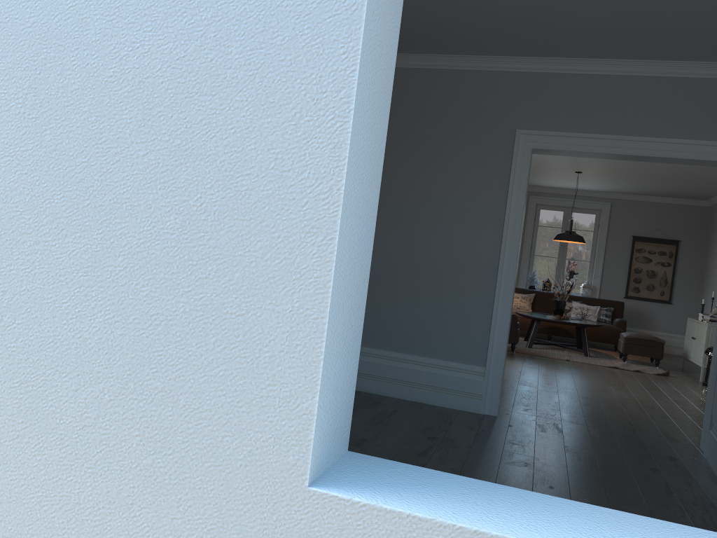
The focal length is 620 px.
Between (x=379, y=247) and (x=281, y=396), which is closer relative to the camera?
(x=281, y=396)

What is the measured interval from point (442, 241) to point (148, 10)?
4.04 meters

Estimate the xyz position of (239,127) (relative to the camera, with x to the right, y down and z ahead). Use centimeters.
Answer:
(-19, -22, 98)

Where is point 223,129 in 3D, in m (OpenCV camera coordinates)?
(-0.21, -0.21, 0.98)

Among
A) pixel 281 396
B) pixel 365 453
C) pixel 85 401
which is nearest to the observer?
pixel 281 396

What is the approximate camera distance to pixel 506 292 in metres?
4.76

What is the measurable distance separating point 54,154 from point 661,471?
3.98 metres

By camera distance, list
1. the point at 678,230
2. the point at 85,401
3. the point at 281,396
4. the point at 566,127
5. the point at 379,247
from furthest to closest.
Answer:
1. the point at 678,230
2. the point at 379,247
3. the point at 566,127
4. the point at 85,401
5. the point at 281,396

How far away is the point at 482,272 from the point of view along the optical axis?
15.9 feet

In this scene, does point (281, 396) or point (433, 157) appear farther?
point (433, 157)

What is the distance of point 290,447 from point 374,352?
13.6 feet

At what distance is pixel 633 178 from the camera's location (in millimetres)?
9497

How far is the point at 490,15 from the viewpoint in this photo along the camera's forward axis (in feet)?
13.1

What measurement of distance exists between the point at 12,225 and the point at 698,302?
1163 cm

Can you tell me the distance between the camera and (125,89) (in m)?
1.04

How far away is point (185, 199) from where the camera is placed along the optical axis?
1.00 m

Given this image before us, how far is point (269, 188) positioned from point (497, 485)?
619mm

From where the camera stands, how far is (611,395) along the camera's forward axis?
6253mm

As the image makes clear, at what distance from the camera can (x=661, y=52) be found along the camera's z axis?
426 cm

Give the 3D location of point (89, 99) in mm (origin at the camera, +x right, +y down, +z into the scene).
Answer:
(-459, -281, 1058)

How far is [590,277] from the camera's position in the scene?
11.4 metres

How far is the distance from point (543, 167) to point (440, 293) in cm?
533
